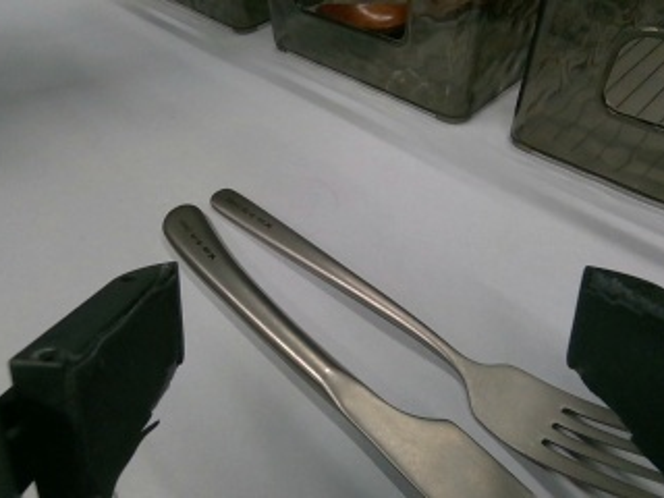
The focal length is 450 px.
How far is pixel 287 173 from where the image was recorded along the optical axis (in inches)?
8.22

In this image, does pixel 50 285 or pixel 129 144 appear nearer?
pixel 50 285

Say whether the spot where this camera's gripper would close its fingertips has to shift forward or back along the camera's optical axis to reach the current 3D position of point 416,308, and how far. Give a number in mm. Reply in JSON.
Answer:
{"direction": "forward", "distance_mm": 43}

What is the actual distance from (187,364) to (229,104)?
0.159 metres

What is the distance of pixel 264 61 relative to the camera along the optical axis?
0.929 ft

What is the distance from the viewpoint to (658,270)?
0.510 ft

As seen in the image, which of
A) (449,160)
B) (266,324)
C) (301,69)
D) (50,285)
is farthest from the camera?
(301,69)

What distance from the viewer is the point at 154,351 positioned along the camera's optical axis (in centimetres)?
7.7

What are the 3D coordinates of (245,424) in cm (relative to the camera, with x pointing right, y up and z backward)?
(-2.6, -5.3, -13.5)

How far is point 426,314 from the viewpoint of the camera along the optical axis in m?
0.154

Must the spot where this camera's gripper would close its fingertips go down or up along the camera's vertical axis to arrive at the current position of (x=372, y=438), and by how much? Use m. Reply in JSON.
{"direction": "down", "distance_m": 0.047}

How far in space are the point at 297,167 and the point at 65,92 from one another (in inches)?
7.09

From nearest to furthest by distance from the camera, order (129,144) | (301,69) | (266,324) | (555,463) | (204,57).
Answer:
(555,463), (266,324), (129,144), (301,69), (204,57)

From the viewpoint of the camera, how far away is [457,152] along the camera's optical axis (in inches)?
8.18

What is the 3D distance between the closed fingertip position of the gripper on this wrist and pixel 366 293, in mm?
47

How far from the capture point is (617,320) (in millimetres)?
77

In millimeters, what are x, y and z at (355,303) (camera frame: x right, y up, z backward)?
(8, -19, -159)

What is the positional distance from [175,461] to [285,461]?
0.106 ft

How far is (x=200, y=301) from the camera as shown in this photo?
0.544 feet

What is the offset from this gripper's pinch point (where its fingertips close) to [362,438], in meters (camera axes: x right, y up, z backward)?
(0.000, -0.048, -0.016)

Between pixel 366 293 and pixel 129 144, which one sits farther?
pixel 129 144

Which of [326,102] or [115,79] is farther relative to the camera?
[115,79]

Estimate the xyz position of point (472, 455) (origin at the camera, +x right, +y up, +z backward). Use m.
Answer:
(0.038, -0.056, -0.121)

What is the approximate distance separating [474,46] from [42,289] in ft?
0.682

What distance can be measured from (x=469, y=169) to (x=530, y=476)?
125 millimetres

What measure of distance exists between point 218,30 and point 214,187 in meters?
0.174

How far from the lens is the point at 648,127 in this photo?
166mm
